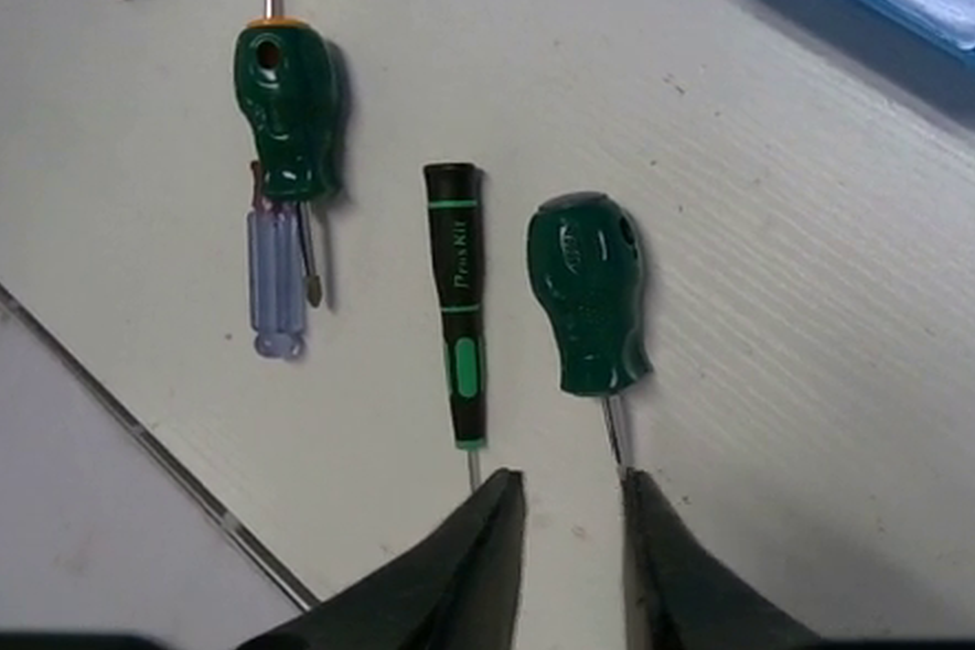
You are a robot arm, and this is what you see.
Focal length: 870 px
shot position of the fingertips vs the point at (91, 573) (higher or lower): higher
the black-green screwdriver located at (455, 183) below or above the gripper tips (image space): above
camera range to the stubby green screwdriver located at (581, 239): 25 cm
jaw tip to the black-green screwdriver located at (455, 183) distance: 16 cm
